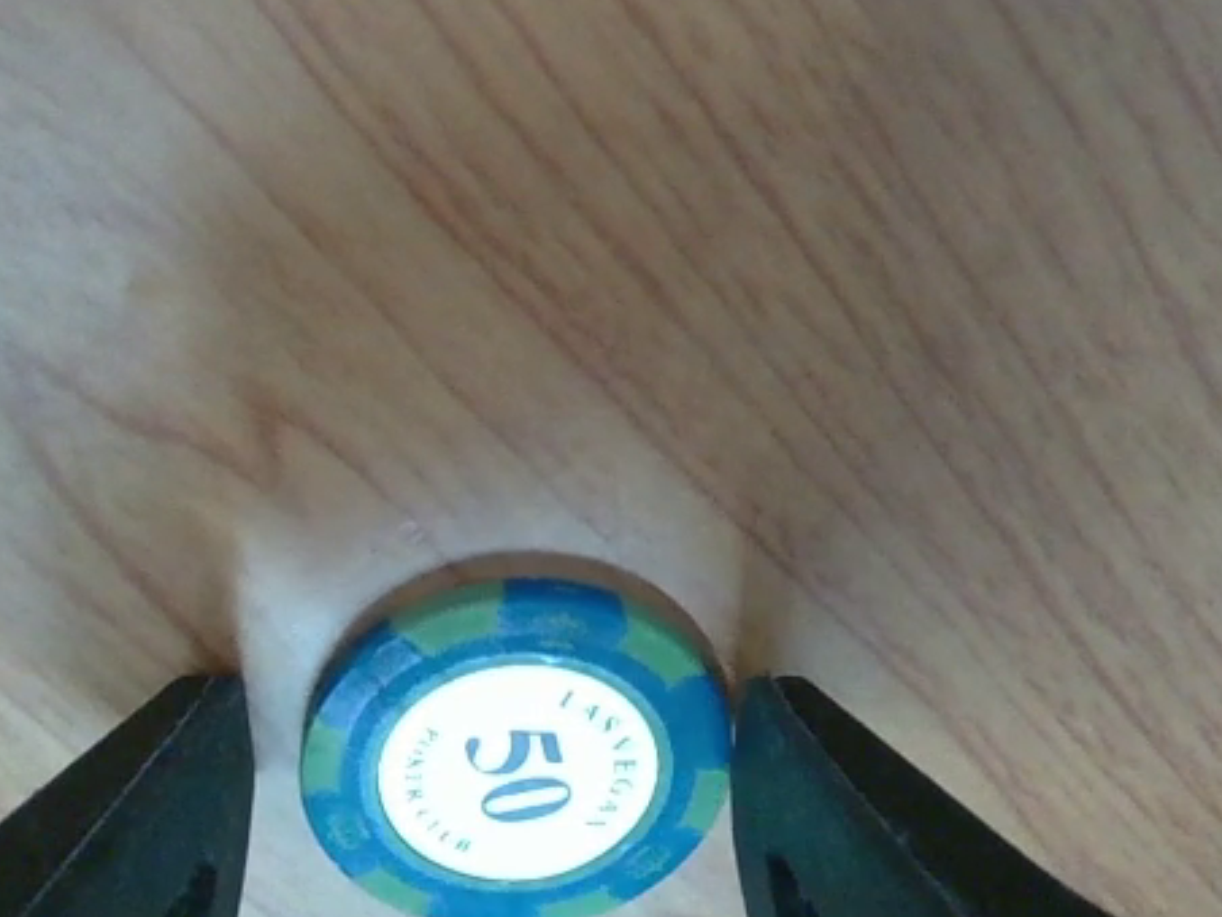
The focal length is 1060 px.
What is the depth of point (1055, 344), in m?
0.085
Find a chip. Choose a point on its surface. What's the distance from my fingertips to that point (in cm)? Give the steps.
Where the fingertips would meet: pixel (495, 738), depth ~ 9.5 cm
Chip: pixel (517, 745), depth ~ 9.4 cm
Forward = object depth - fingertip depth = 9.4 - 9.5 = -0.1 cm
Right of the fingertips ~ 0.2 cm
Down from the fingertips ~ 0.0 cm
Distance = sqrt(forward**2 + right**2 + down**2) = sqrt((-0.1)**2 + 0.2**2 + 0.0**2) = 0.2 cm
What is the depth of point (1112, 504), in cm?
9.2
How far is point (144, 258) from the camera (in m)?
0.079
